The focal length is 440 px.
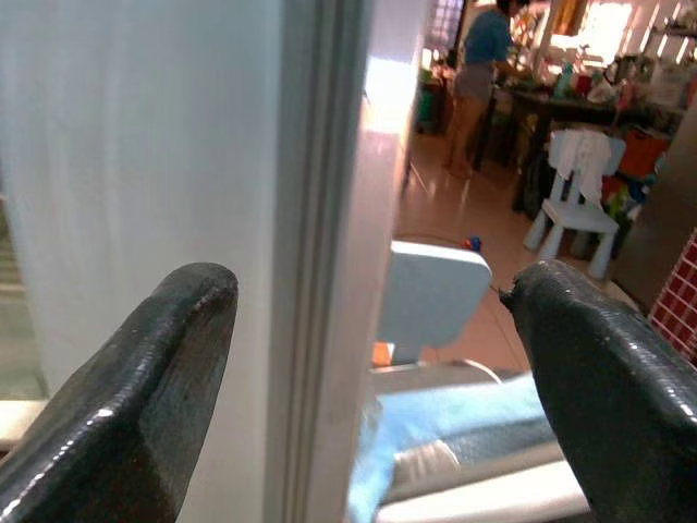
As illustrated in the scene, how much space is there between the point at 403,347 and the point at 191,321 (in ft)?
2.287

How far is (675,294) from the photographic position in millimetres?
1158

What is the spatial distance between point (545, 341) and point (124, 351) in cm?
7.6

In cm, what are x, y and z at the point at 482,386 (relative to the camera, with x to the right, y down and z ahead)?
(11.0, 10.5, 35.9)

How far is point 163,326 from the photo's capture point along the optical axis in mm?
69

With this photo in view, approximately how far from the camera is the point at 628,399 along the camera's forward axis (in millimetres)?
63

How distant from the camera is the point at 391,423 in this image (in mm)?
314

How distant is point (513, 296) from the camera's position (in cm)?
10.4

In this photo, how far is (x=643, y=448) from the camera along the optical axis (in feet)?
0.200

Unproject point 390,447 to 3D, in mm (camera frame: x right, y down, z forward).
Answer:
(28, 128, 296)

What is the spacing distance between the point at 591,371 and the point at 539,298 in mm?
21

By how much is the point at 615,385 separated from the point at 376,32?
97mm

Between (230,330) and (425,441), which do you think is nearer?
(230,330)

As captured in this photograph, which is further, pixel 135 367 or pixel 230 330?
pixel 230 330

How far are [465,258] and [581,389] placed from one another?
609mm

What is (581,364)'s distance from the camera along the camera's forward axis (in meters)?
0.074

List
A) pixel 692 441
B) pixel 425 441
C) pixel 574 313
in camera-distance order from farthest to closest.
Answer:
pixel 425 441 > pixel 574 313 > pixel 692 441

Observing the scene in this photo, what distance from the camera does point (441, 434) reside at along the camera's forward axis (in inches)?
12.20

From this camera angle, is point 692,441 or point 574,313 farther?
point 574,313

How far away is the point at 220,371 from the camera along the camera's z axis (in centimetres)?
9.2

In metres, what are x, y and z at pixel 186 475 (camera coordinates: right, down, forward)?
(-0.028, 0.037, 0.075)

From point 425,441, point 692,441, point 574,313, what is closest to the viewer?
point 692,441

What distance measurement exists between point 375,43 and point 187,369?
9.2cm
